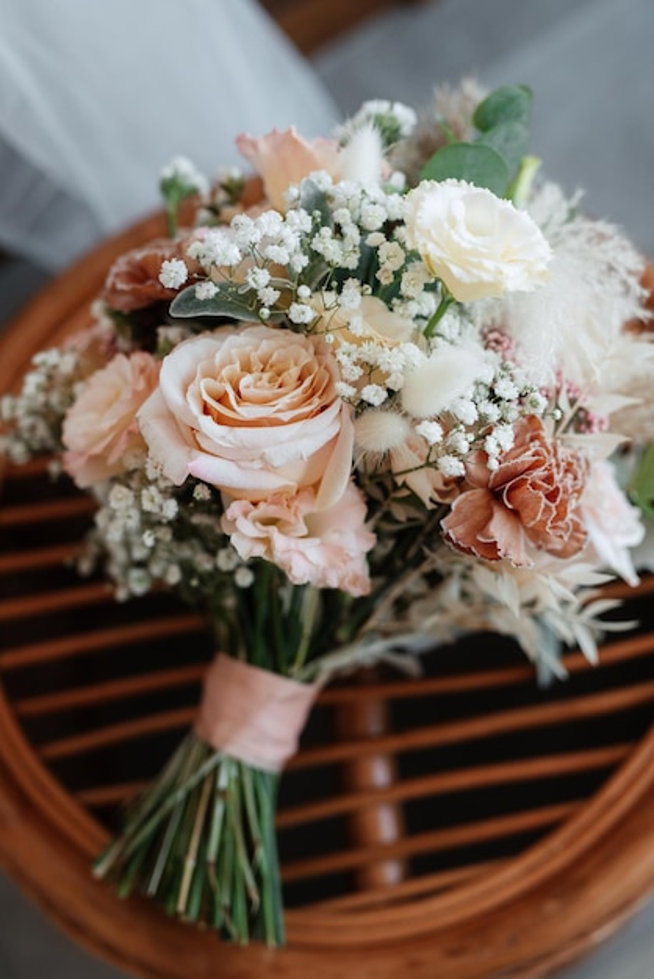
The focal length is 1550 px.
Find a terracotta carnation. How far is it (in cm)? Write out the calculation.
Location: (521, 501)
Edge pixels: (457, 549), (579, 455)
Apparent size = √((579 - 457)² + (549 - 455)²) = 154 px
Physical size ≈ 5.8 cm
Depth = focal length × physical size / apparent size = 1550 × 5.8 / 154 = 58.4 cm
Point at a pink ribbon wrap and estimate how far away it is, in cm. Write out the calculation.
Location: (252, 713)
Edge pixels: (205, 684), (298, 740)
Apparent size = √((298 - 205)² + (740 - 684)²) = 109 px
Physical size ≈ 5.0 cm
Depth = focal length × physical size / apparent size = 1550 × 5.0 / 109 = 71.1 cm
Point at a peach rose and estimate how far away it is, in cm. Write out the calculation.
Location: (251, 415)
Edge pixels: (155, 391), (352, 438)
Apparent size = √((352 - 155)² + (438 - 391)²) = 203 px
Physical size ≈ 7.5 cm
Depth = focal length × physical size / apparent size = 1550 × 7.5 / 203 = 57.3 cm
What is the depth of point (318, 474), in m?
0.582
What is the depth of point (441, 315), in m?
0.585
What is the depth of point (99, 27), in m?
0.914
